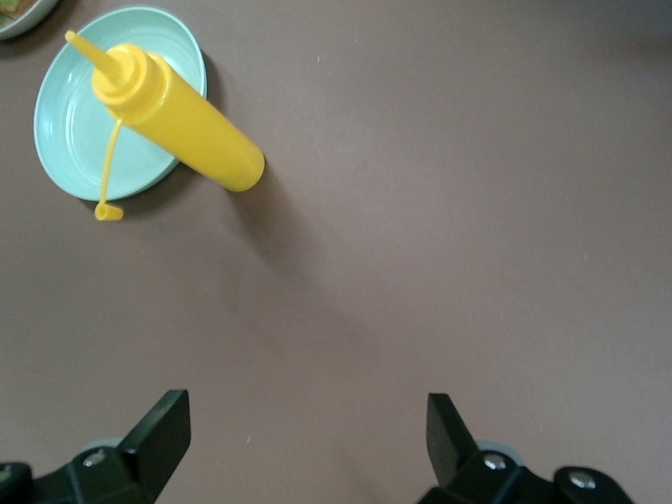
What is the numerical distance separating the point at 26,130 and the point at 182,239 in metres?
0.251

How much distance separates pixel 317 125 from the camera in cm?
35.5

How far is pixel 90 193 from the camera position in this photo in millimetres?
380

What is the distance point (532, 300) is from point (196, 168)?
0.266 metres

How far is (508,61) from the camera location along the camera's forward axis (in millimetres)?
321

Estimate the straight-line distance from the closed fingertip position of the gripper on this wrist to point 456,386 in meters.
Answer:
0.166

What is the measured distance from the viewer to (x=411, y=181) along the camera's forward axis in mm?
326

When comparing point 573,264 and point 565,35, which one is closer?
point 573,264

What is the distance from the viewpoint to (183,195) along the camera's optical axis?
38.0 centimetres

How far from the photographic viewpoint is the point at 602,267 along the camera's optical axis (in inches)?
11.10

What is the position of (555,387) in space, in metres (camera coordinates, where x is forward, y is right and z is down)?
(0.278, 0.150, 0.093)

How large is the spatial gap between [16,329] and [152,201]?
197 millimetres

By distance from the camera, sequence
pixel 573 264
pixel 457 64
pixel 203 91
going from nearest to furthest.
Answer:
pixel 573 264, pixel 457 64, pixel 203 91

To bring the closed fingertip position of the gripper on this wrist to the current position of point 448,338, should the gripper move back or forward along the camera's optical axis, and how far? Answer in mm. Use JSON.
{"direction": "forward", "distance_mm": 137}

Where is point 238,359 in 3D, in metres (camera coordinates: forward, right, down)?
(0.340, -0.084, 0.089)

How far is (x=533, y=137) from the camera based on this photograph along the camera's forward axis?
0.307m

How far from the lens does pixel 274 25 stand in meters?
0.383

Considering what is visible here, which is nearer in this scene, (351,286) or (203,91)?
(351,286)

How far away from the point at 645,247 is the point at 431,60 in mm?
215

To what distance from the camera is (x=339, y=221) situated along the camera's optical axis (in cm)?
33.6

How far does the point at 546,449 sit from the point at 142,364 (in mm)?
333

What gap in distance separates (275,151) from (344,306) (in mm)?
151

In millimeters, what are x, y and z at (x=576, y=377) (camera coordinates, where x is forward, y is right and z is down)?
(276, 163, 85)

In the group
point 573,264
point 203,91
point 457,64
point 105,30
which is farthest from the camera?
point 105,30

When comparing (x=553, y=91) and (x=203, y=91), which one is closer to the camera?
(x=553, y=91)

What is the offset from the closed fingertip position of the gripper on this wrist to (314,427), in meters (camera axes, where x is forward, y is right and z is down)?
(0.151, -0.008, 0.076)

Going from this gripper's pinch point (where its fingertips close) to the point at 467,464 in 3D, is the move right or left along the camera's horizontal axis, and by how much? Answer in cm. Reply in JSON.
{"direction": "right", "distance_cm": 4.4}
